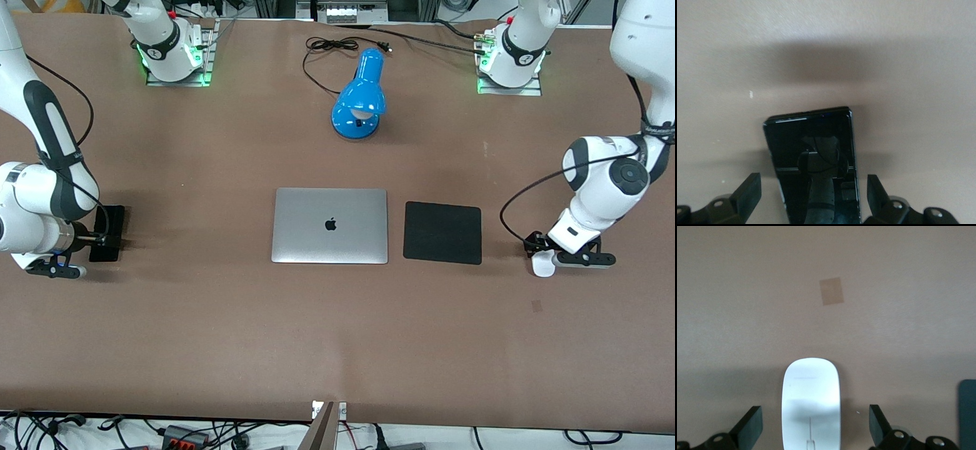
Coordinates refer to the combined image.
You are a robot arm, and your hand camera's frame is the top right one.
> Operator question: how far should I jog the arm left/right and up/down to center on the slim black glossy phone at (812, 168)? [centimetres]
0.2 cm to the left and 1.3 cm up
